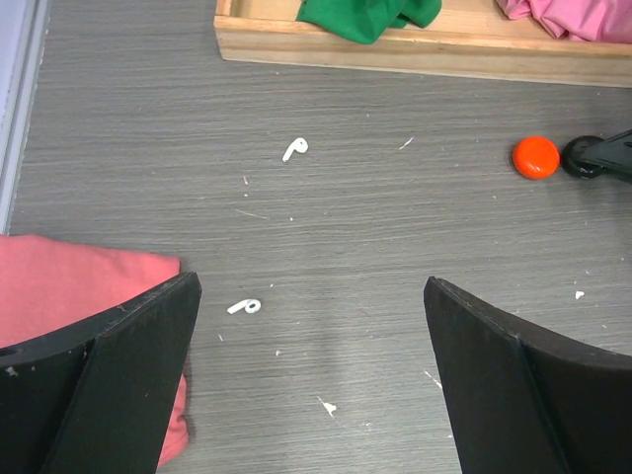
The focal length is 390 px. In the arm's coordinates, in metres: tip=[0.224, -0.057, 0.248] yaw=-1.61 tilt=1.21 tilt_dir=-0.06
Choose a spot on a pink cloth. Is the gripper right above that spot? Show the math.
Pink cloth: pixel (55, 283)
Spot straight below the gripper: (303, 334)
Offset right in the picture ≈ -0.223 m
Offset up in the picture ≈ 0.039 m
Picture right, in the arm's axes = (cos(yaw), sin(yaw)) = (cos(-1.61), sin(-1.61)) = (-0.039, -0.999)
Picture up, in the arm's axes = (-sin(yaw), cos(yaw)) = (0.999, -0.039)
Move = offset right × picture right + offset up × picture up = -0.223 × (-0.039, -0.999) + 0.039 × (0.999, -0.039) = (0.048, 0.221) m
Goal = tip + move = (0.224, -0.057) + (0.048, 0.221) = (0.272, 0.164) m
Length of the move = √(0.048² + 0.221²) = 0.226 m
Lined up (within 0.02 m)? 0.226 ≥ 0.02, so no
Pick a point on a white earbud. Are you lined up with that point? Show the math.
White earbud: pixel (299, 145)
Spot straight below the gripper: (303, 334)
Offset right in the picture ≈ -0.007 m
Offset up in the picture ≈ 0.203 m
Picture right, in the arm's axes = (cos(yaw), sin(yaw)) = (cos(-1.61), sin(-1.61)) = (-0.039, -0.999)
Picture up, in the arm's axes = (-sin(yaw), cos(yaw)) = (0.999, -0.039)
Move = offset right × picture right + offset up × picture up = -0.007 × (-0.039, -0.999) + 0.203 × (0.999, -0.039) = (0.203, -0.001) m
Goal = tip + move = (0.224, -0.057) + (0.203, -0.001) = (0.427, -0.058) m
Length of the move = √(0.203² + (-0.001)²) = 0.203 m
Lined up (within 0.02 m)? 0.203 ≥ 0.02, so no
